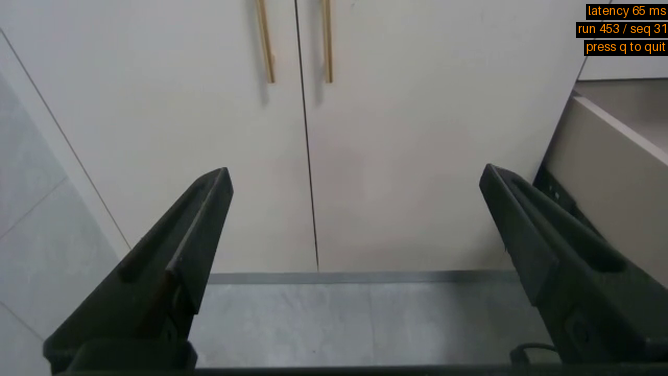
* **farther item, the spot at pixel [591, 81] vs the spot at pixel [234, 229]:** the spot at pixel [234, 229]
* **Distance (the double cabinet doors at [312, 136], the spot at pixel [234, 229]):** 10.8in
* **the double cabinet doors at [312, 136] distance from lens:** 21.7in
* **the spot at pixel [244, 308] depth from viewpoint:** 33.4in
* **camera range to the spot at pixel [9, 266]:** 19.7in
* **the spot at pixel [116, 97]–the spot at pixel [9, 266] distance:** 11.9in
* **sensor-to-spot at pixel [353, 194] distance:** 24.9in
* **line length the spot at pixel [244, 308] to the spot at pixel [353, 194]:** 17.5in
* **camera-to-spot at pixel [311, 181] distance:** 24.1in
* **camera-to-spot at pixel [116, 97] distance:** 19.9in
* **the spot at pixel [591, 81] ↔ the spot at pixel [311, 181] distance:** 18.5in
